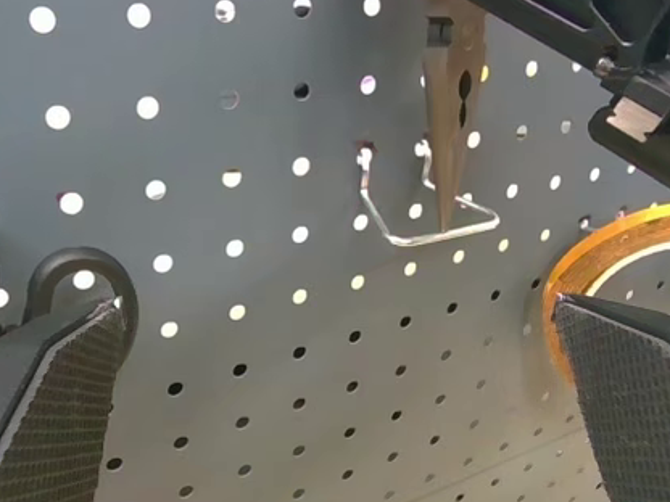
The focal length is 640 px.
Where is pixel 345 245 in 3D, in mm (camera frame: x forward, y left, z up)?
(216, -3, 2)

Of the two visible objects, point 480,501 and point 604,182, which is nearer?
point 604,182

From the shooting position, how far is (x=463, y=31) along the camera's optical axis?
0.170 m

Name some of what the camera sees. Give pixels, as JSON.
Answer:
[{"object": "wire hook", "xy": [427, 238]}]

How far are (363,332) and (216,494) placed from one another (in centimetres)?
8.4

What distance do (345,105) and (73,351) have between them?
135 mm

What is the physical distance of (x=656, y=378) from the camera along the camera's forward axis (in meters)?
0.081

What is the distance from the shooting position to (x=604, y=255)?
270mm

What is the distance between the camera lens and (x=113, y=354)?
9.8cm

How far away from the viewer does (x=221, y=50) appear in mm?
171

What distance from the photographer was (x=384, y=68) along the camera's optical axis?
19.8 cm

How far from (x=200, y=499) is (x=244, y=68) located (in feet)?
0.520

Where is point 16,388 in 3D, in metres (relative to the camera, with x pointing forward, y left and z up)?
(0.069, 0.036, -0.015)

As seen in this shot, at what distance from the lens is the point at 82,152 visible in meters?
0.162

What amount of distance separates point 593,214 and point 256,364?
6.13 inches

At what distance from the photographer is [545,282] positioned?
27.8 cm

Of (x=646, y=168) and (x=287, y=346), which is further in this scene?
(x=287, y=346)

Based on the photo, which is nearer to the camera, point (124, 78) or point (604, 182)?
point (124, 78)
